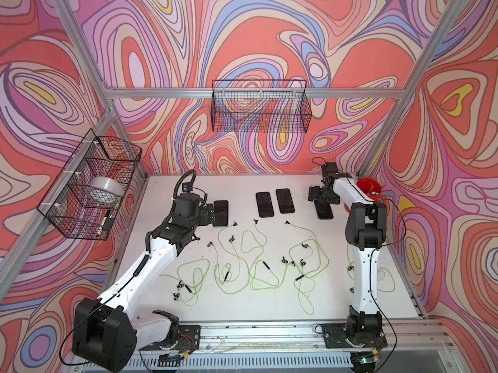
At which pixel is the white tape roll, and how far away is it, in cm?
(104, 188), 74.2 cm
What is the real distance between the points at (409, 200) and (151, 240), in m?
0.961
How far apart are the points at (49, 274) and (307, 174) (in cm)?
113.8
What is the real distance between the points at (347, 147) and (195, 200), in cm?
87.6
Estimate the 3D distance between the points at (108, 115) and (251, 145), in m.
0.632
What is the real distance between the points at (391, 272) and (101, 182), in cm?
111.0
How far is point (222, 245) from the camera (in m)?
0.966
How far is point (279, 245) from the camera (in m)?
0.966
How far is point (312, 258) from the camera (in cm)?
91.7
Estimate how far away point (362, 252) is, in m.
0.655
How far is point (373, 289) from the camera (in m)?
0.657
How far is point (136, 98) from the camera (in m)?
0.947
